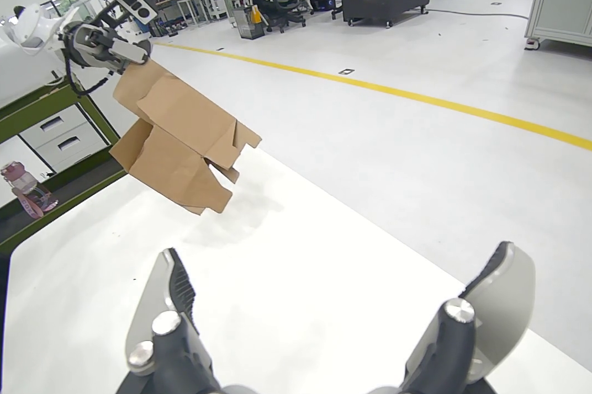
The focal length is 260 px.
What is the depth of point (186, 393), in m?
0.061
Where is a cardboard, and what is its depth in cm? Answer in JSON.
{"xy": [181, 134], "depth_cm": 36.5}
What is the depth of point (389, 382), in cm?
26.7
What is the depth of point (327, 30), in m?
3.304
